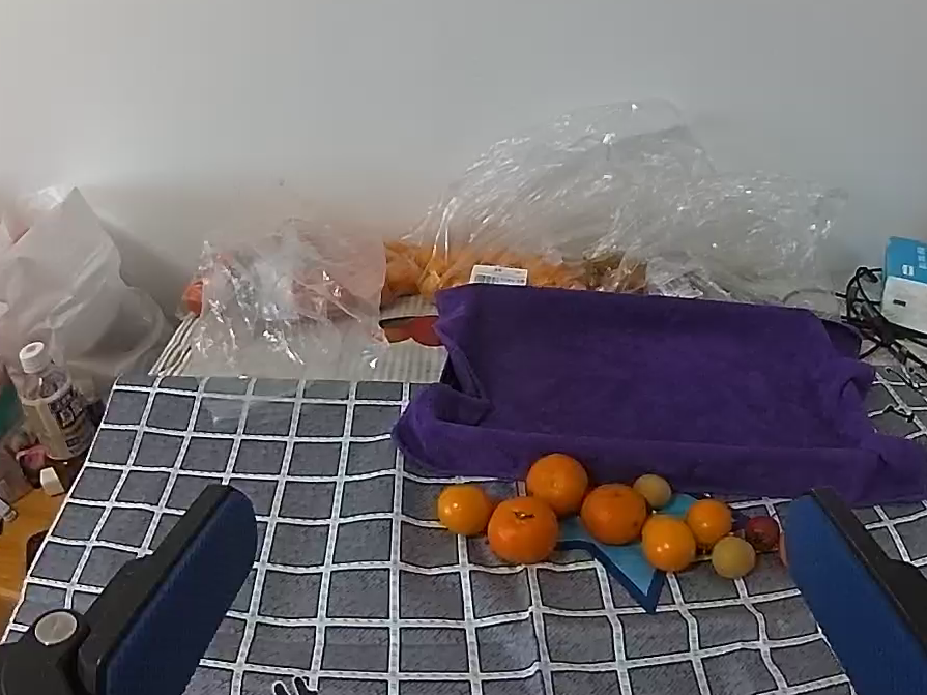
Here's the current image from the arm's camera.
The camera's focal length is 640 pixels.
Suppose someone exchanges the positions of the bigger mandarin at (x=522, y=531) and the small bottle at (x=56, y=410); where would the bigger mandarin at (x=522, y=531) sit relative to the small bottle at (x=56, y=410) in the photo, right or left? Left.
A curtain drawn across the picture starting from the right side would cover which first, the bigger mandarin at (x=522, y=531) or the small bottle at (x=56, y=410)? The bigger mandarin.
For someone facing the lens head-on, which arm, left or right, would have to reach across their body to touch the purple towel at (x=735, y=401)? Right.
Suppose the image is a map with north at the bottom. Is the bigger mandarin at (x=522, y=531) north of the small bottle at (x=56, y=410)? Yes.
